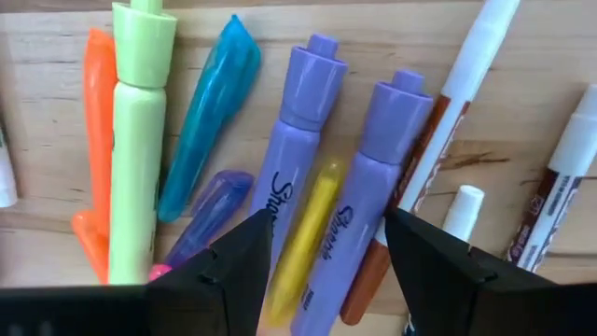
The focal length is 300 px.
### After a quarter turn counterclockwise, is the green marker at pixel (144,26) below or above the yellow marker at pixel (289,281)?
below

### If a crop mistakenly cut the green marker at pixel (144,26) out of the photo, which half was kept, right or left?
right

